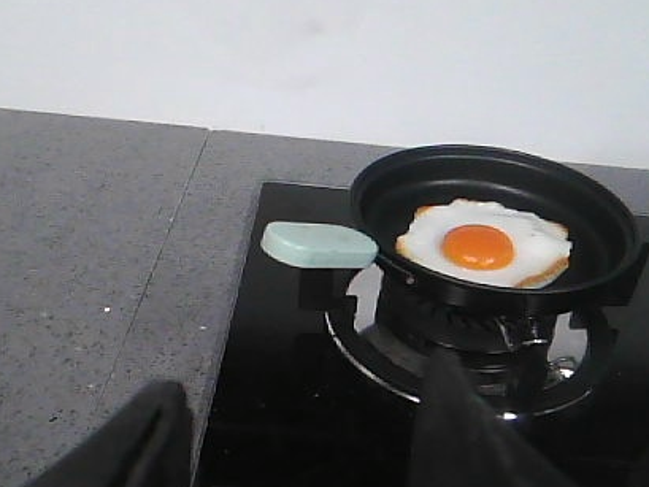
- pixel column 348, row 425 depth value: 41.7 cm
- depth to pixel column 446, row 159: 51.2 cm
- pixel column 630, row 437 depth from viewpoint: 42.6 cm
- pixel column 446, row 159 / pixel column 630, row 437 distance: 20.1 cm
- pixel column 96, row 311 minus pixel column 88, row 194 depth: -12.0 cm
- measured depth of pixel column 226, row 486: 37.7 cm
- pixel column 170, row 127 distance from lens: 71.8 cm
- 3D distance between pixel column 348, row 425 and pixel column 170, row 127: 39.5 cm
